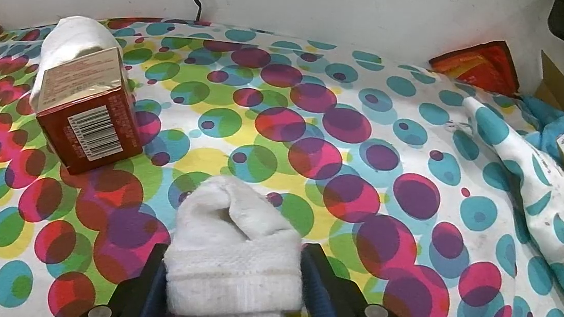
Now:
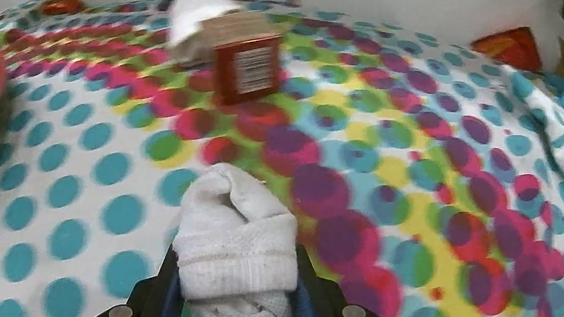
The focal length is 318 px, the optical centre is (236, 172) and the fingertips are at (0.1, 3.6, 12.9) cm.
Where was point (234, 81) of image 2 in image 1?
[75, 149]
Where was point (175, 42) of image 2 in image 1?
[34, 91]
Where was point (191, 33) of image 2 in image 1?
[40, 85]
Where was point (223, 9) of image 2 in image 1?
[82, 47]
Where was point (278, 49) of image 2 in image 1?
[136, 98]
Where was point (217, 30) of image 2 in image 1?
[55, 85]
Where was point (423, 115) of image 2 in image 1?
[337, 181]
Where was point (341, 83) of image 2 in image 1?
[226, 136]
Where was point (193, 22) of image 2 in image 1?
[45, 70]
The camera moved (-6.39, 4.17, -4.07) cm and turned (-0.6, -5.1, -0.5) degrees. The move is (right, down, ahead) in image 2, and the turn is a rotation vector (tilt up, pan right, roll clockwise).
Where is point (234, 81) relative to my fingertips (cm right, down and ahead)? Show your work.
Match in image 1: (75, 149)
Lens distortion: too large to triangulate
Estimated depth ≈ 18.9 cm
Right of the camera = (x - centre x) * depth / focal length = (234 - 236) * 18.9 / 318 = -0.1 cm
Down from the camera = (y - centre y) * depth / focal length = (81 - 172) * 18.9 / 318 = -5.4 cm
Offset = (right, down, depth) - fingertips = (-0.1, -5.4, 18.9) - (0.1, 3.6, 12.9) = (-0.2, -9.0, 6.0) cm
If I closed now, would that point be between the fingertips? no
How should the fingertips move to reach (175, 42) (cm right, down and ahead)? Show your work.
Match in image 1: (34, 91)
Lens distortion: too large to triangulate
Estimated depth ≈ 21.2 cm
Right of the camera ≈ -4.4 cm
Down from the camera ≈ -9.4 cm
Offset = (right, down, depth) - fingertips = (-4.4, -9.4, 21.2) - (0.1, 3.6, 12.9) = (-4.5, -13.0, 8.3) cm
If I closed now, would that point be between the fingertips? no
